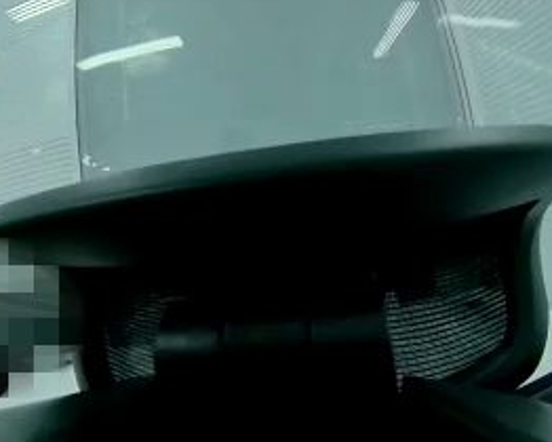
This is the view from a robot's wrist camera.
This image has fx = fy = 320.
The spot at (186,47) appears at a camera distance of 35.8in.
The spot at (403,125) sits 36.3in from the camera.
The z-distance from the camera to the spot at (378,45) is 36.2in.
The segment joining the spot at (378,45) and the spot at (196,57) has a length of 22.7in.
